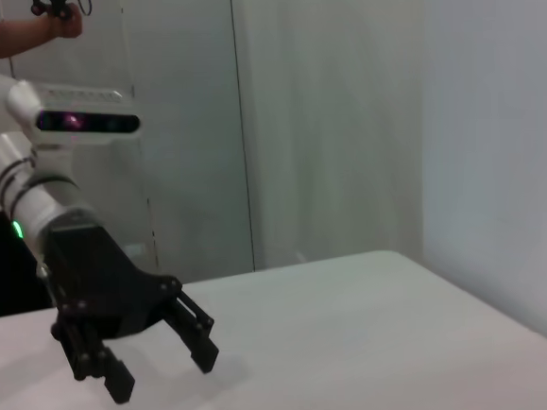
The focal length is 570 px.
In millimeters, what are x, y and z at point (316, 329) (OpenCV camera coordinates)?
(49, 139, 642)

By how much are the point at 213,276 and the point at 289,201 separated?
1.837 feet

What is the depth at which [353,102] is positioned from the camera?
1.140m

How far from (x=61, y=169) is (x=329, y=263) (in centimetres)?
46.6

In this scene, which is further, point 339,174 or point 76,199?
point 339,174

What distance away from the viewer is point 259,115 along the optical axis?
5.596 feet

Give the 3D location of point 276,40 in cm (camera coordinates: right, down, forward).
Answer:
(0.8, -42.8, 148.3)

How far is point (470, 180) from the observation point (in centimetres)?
71.7

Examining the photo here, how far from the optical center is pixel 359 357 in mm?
582

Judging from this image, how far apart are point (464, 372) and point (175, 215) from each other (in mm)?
1467

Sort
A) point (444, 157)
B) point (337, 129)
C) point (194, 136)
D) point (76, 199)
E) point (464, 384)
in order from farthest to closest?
point (194, 136), point (337, 129), point (444, 157), point (464, 384), point (76, 199)

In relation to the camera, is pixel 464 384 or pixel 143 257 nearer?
pixel 464 384

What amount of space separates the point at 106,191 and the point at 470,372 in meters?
1.504

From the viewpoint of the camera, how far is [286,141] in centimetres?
152.6

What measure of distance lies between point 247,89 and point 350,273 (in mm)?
1100

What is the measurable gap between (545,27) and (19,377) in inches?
24.65

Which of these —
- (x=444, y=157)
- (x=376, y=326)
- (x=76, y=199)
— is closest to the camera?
(x=76, y=199)

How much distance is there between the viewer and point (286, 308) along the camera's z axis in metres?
0.696

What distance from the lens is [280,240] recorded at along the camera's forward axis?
5.613ft

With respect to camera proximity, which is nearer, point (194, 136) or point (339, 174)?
point (339, 174)

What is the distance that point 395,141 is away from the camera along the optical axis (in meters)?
1.017

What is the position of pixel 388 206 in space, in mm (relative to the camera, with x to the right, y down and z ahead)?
(218, 3, 1074)

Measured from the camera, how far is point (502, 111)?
644 mm
